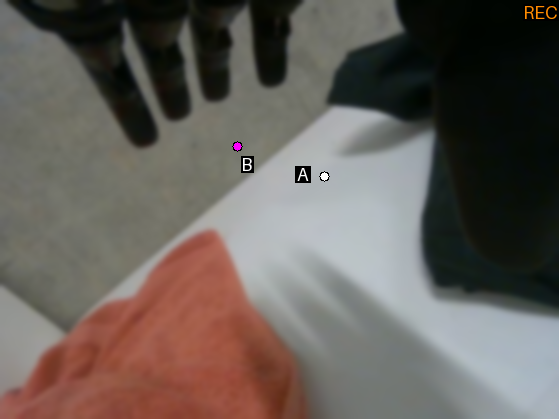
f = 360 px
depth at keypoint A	44.0 cm
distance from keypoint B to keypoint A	23.9 cm
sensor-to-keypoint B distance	63.1 cm
